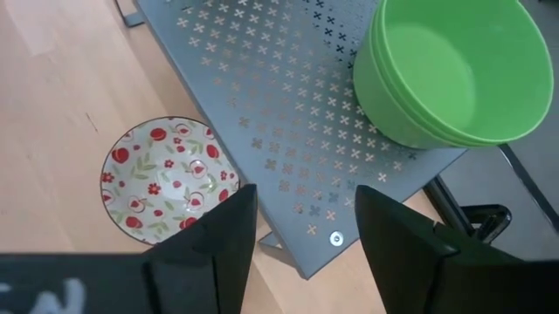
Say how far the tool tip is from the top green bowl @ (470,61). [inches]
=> 7.8 inches.
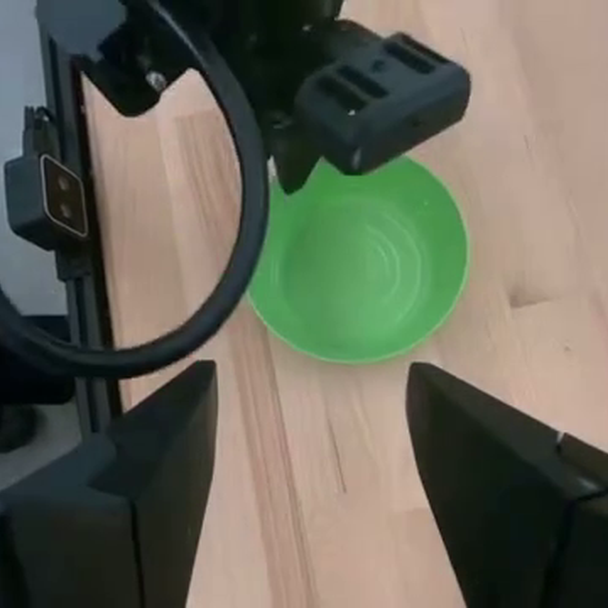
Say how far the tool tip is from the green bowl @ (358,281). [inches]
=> 8.9 inches.
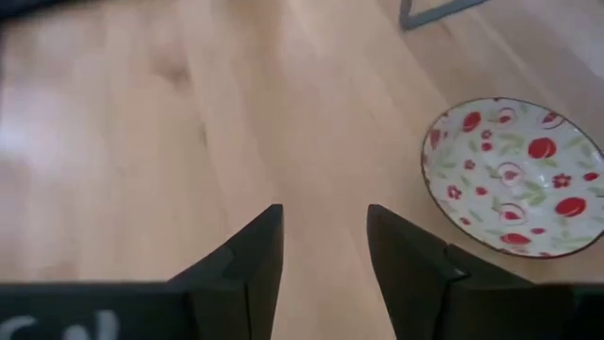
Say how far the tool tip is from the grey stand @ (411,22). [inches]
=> 12.9 inches.
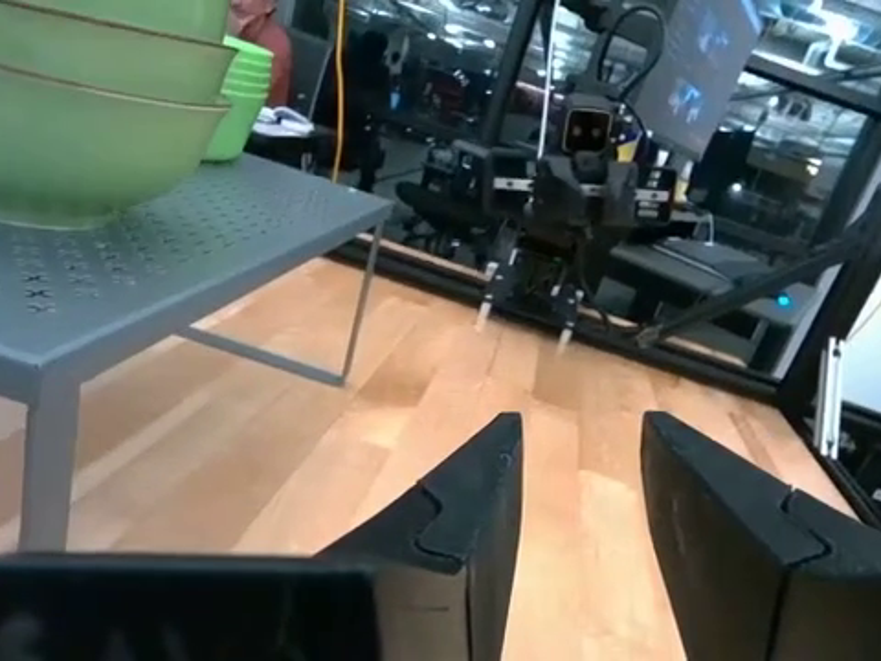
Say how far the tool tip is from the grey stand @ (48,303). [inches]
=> 5.9 inches.
